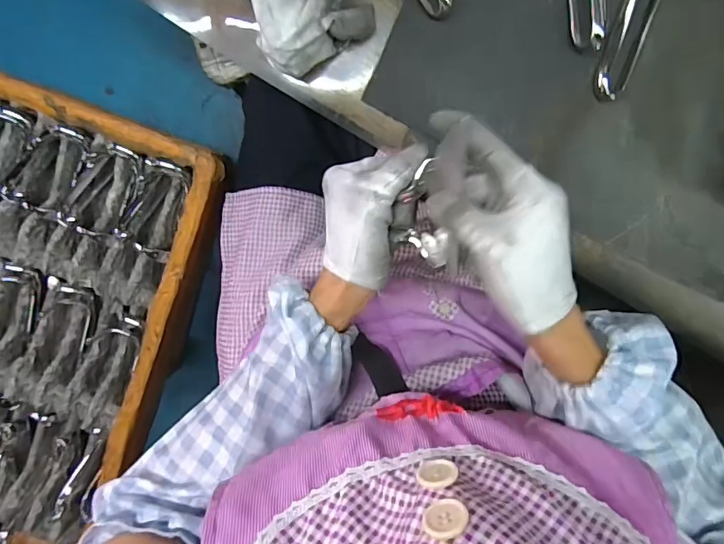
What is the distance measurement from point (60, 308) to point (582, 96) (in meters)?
0.644

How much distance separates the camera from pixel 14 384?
602 mm

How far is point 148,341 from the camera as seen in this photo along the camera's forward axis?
56.3 cm

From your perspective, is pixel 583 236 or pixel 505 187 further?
pixel 583 236

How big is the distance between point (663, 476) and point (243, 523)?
0.852 feet

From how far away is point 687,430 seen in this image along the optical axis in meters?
0.316

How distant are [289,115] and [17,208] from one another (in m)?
0.346

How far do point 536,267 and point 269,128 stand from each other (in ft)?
1.327

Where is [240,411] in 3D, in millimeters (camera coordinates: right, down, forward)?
(-86, 97, 346)

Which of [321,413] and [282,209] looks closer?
[321,413]

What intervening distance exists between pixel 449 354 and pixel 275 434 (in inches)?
5.78

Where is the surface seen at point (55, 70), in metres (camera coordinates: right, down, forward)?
(-0.764, -0.506, 1.142)

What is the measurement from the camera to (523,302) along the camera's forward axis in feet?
0.890

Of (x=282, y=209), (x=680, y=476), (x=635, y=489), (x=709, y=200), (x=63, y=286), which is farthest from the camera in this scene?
(x=63, y=286)

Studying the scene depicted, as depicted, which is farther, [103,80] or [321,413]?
[103,80]

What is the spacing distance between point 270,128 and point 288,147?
0.042 m

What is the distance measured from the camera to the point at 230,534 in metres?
0.245

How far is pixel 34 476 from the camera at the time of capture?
2.123 ft

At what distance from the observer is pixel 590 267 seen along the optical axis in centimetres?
43.1

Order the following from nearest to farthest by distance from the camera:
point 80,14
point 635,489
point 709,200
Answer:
point 635,489 < point 709,200 < point 80,14

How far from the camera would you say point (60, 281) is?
0.585m

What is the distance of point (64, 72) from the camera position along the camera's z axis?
3.758 ft

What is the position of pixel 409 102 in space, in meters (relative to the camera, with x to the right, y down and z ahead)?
(0.042, -0.149, 0.399)
